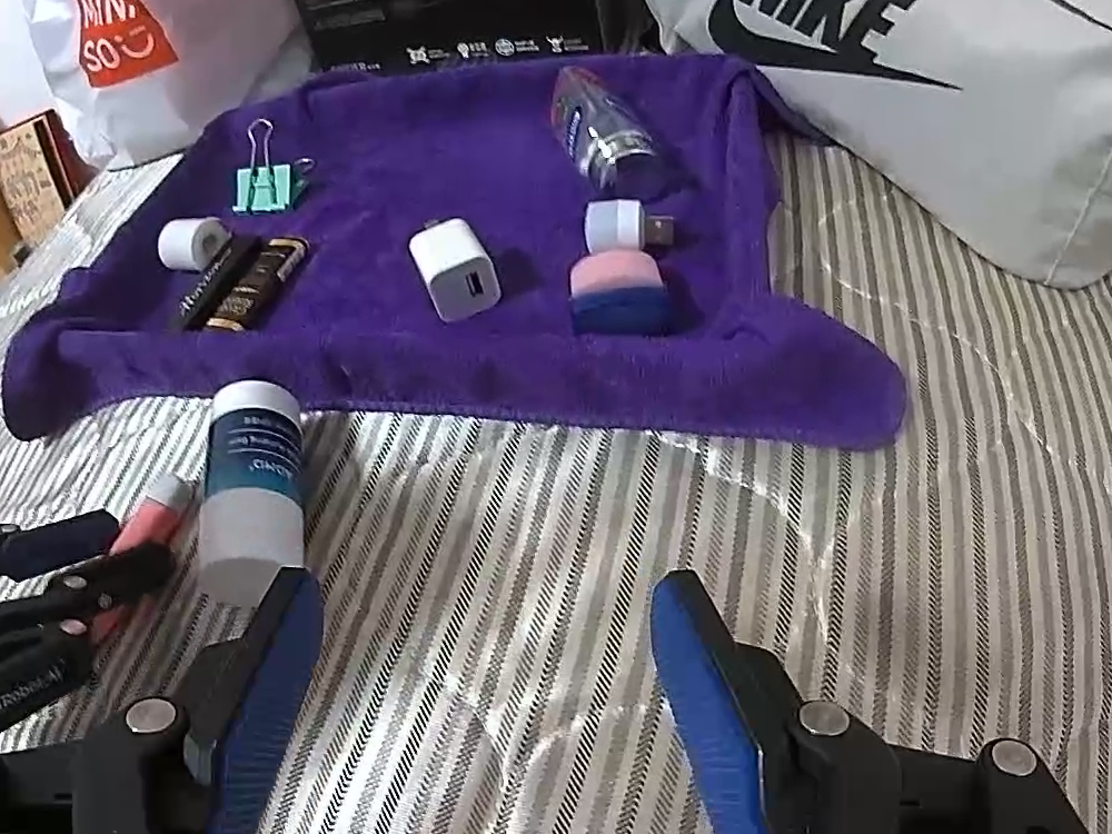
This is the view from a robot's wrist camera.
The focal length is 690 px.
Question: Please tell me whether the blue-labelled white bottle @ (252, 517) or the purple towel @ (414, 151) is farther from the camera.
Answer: purple towel

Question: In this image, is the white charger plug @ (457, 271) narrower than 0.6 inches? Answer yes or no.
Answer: no

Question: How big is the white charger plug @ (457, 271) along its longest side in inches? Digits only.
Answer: 1.6

